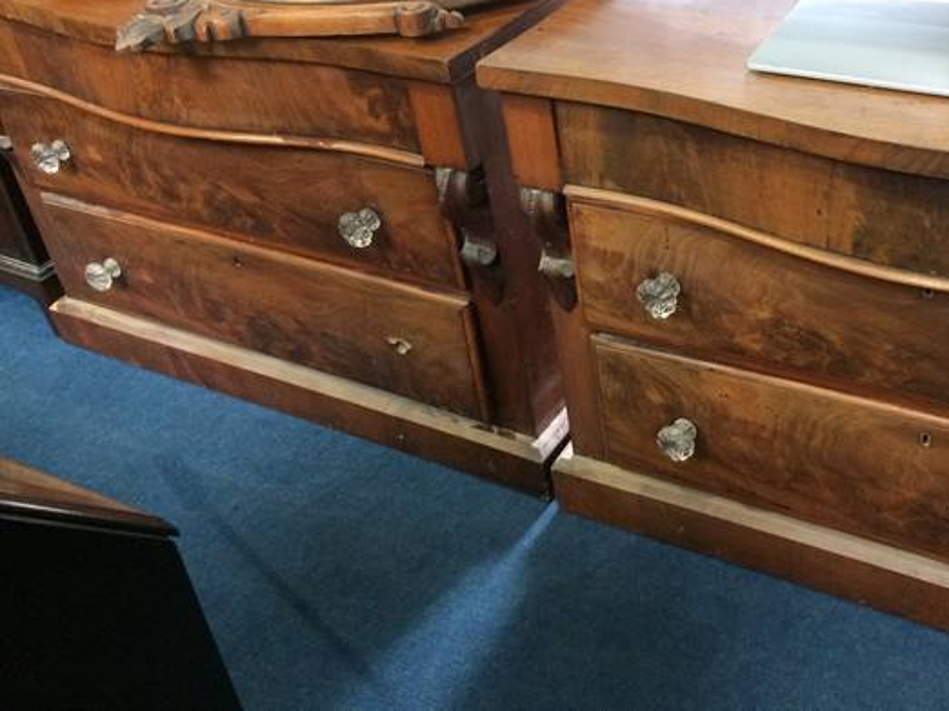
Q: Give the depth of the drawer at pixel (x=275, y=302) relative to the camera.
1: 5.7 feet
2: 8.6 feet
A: 2
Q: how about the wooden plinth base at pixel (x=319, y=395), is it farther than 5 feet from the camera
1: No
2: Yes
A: 2
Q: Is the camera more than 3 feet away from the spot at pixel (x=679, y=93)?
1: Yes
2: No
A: 1
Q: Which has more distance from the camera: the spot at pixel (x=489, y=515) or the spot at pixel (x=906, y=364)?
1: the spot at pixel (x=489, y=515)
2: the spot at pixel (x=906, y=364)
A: 1
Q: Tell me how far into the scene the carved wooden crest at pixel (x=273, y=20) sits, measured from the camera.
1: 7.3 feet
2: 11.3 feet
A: 1
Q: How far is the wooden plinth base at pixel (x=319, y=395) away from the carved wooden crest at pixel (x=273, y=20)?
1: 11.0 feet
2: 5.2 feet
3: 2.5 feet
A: 3
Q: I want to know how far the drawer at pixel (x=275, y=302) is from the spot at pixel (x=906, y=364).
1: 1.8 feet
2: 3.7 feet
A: 2
